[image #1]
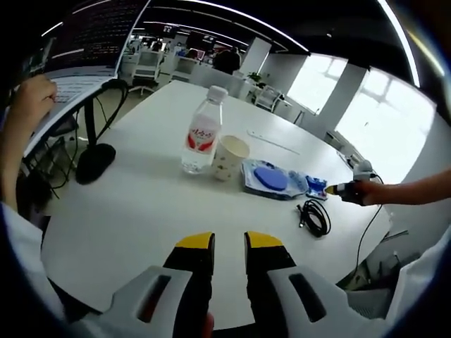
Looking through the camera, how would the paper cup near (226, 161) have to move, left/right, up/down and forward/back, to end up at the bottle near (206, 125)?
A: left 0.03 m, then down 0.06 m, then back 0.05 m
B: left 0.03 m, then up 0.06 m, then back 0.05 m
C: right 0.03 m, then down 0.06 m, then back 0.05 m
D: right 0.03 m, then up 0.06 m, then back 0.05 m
B: left 0.03 m, then up 0.06 m, then back 0.05 m
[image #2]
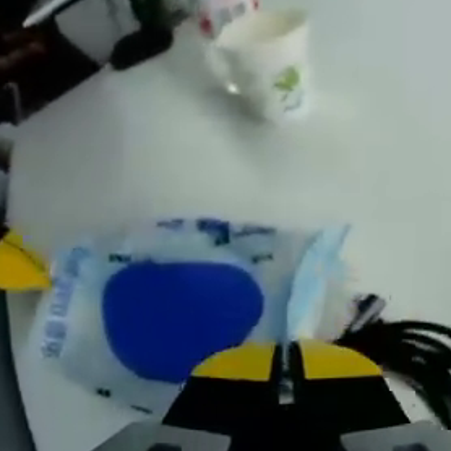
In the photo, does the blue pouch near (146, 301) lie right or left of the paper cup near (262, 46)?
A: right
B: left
B: left
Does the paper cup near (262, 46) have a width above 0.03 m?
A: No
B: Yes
B: Yes
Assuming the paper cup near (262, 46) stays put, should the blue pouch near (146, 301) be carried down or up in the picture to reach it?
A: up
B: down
A: up
